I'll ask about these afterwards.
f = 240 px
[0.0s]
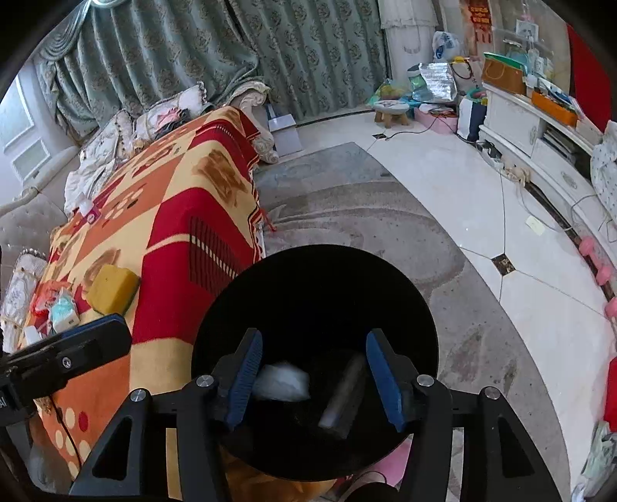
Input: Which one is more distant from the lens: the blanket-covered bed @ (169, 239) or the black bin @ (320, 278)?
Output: the blanket-covered bed
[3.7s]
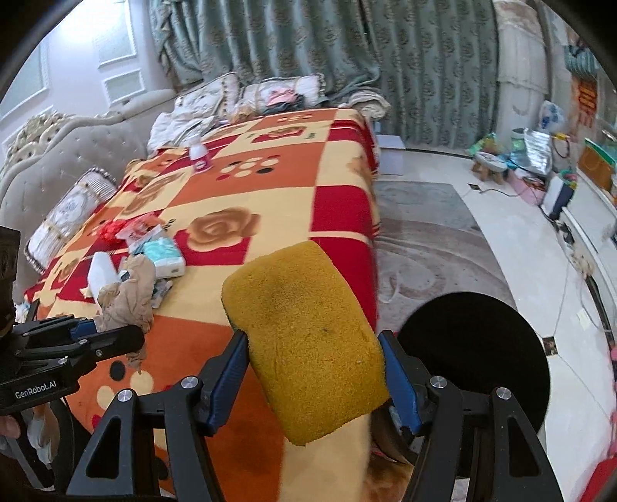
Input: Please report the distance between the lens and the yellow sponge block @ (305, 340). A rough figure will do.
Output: 10 cm
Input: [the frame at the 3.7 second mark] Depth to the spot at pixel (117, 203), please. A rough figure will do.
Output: 69 cm
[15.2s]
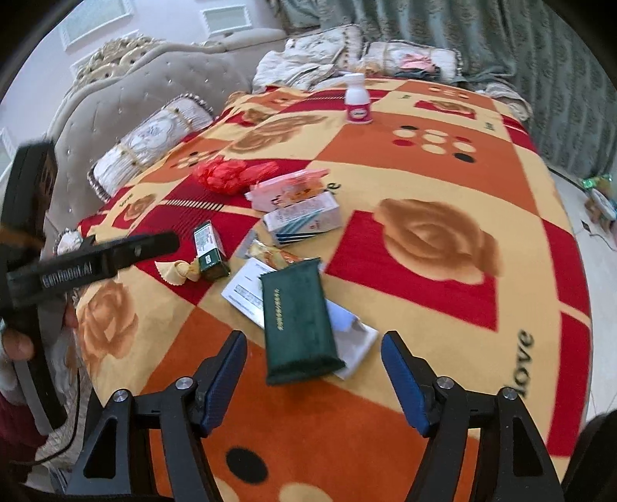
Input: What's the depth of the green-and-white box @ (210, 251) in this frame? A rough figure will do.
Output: 22 cm
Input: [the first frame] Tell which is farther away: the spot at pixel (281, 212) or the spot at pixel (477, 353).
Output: the spot at pixel (281, 212)
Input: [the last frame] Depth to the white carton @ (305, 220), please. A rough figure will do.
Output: 21 cm
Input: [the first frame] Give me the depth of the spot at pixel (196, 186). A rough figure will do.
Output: 34 cm
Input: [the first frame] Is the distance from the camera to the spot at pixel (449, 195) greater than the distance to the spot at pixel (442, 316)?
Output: yes
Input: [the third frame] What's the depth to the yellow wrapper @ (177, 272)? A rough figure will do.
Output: 22 cm
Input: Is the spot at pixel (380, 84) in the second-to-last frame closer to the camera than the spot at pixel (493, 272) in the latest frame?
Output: no
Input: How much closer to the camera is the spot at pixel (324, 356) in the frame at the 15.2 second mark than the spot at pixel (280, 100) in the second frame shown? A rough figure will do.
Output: 101 cm
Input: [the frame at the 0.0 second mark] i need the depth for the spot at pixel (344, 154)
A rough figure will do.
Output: 120 cm
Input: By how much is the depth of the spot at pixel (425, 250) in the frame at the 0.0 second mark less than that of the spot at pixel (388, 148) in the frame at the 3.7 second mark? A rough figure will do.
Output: 49 cm
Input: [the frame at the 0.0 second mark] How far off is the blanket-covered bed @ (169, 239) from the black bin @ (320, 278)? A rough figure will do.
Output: 20 cm
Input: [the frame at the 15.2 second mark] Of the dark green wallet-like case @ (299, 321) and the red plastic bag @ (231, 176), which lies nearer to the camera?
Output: the dark green wallet-like case
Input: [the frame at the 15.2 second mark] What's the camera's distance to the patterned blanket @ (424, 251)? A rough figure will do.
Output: 20 cm
